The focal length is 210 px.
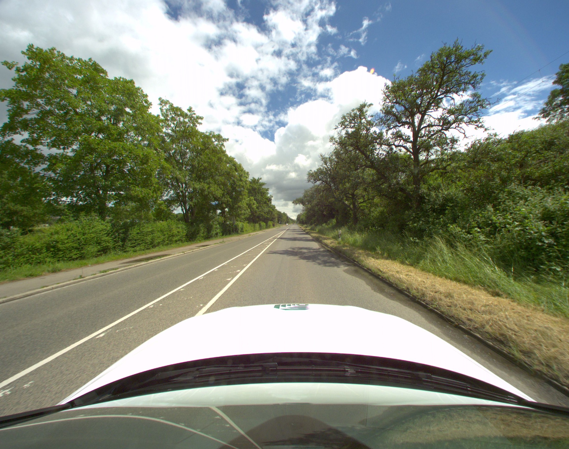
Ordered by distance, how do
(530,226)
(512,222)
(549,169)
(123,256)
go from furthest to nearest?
(123,256) > (549,169) > (512,222) > (530,226)

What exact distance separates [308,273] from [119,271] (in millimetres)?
7479

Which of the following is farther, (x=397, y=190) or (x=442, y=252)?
(x=397, y=190)

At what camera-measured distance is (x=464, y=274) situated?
17.7 ft

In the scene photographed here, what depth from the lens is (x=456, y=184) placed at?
1071 cm

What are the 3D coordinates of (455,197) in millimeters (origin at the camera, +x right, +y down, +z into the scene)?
(7679, -1180, 9812)

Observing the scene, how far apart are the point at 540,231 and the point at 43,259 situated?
17.2m

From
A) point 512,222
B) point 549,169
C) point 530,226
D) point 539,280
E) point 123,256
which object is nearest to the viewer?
point 539,280

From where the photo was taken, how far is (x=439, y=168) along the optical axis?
32.1ft

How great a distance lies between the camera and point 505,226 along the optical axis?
566cm

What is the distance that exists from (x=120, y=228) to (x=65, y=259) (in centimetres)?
340

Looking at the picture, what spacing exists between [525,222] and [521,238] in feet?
2.12

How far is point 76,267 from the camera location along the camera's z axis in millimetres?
8988

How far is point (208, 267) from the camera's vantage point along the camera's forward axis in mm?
7962

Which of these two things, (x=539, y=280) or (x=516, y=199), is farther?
(x=516, y=199)

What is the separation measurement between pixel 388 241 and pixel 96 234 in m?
15.1

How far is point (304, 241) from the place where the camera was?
59.5 ft

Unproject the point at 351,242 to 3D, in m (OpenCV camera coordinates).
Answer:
(4.59, 1.37, 15.50)

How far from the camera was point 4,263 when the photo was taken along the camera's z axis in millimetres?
7864

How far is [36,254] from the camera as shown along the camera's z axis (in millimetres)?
8918

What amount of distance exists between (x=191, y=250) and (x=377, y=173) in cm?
1274

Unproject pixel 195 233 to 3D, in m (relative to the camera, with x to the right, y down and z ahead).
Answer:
(-9.80, 1.09, 22.50)

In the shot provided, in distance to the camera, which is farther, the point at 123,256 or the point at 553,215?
the point at 123,256
